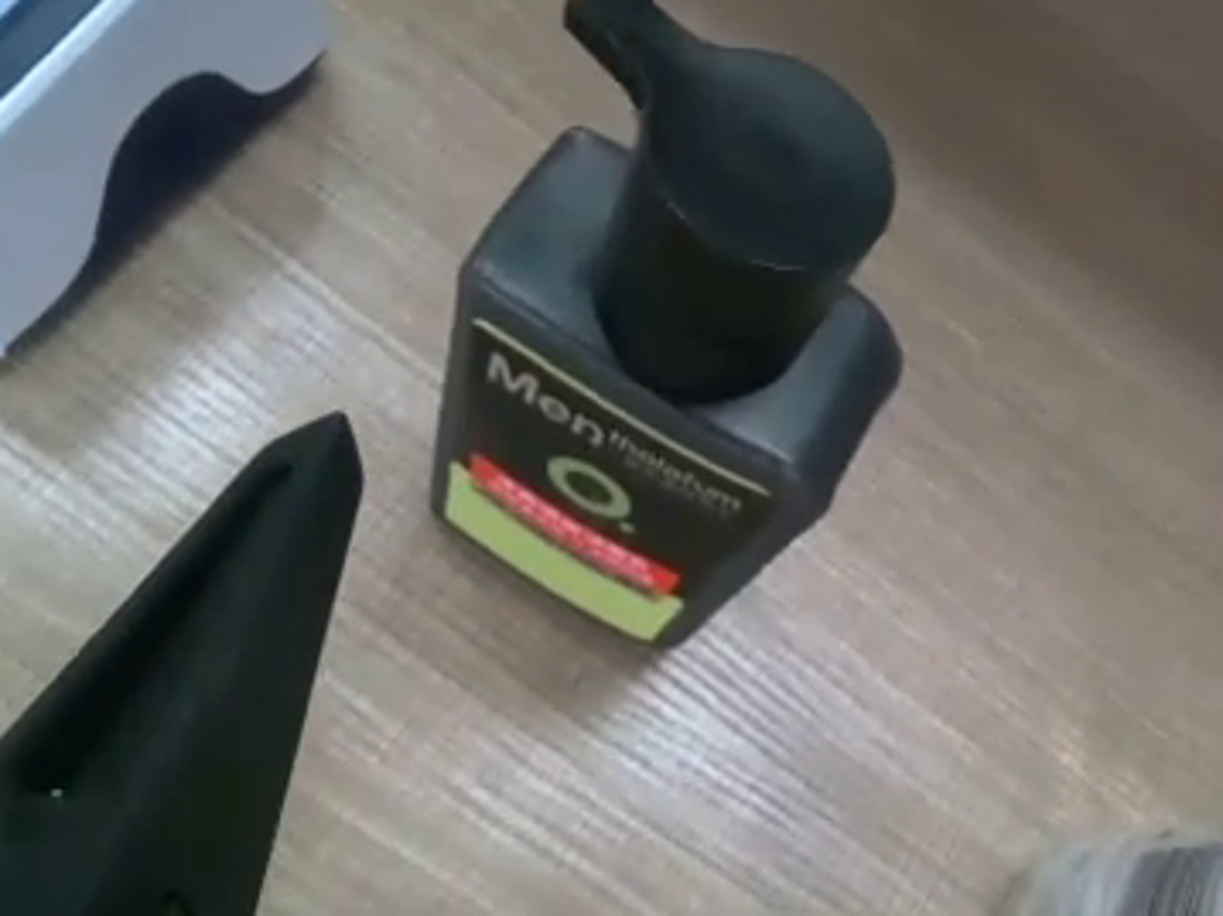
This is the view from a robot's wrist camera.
How wide is the bottle located at <575, 422>, so I know how far to open the claw? I need it in m. -> 0.061
